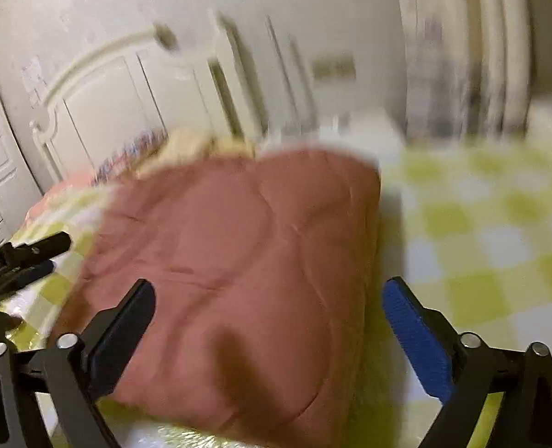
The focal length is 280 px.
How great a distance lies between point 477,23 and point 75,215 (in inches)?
39.72

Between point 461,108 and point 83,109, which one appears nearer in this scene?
point 461,108

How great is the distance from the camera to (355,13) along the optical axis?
830mm

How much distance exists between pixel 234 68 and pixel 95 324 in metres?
1.148

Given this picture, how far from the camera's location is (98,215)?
0.538 metres

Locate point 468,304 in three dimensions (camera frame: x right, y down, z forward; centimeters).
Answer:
(17.6, 7.7, 20.8)

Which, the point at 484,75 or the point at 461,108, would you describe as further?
the point at 461,108

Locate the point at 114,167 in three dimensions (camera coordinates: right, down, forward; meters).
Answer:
(-0.668, -0.226, 1.019)

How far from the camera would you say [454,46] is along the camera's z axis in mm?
507

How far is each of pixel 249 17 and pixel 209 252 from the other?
110.4cm

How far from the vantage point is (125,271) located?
9.37 inches

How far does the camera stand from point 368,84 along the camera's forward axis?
1.004 metres

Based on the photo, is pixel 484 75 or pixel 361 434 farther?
pixel 484 75

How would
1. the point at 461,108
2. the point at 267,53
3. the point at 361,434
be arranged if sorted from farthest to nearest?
the point at 267,53 > the point at 461,108 > the point at 361,434

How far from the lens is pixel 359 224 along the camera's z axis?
21.2 cm

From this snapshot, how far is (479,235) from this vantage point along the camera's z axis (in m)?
0.263

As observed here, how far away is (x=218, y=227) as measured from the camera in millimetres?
224

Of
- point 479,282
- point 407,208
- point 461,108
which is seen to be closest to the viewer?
point 479,282

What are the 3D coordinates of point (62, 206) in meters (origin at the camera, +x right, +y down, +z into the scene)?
(-0.562, -0.035, 0.590)

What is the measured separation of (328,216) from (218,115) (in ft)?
3.661

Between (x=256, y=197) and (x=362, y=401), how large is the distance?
181mm

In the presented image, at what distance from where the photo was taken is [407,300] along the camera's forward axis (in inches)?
3.60

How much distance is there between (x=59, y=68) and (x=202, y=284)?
190.0cm
